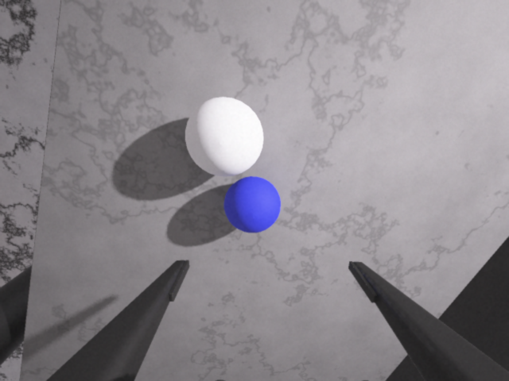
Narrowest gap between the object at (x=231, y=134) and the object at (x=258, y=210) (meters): 0.008 m
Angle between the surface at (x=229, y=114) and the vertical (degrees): 52 deg
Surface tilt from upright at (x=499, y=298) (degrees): 0 deg
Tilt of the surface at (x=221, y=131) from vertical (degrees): 77 deg
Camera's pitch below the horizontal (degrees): 71 deg
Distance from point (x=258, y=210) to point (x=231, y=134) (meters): 0.069 m
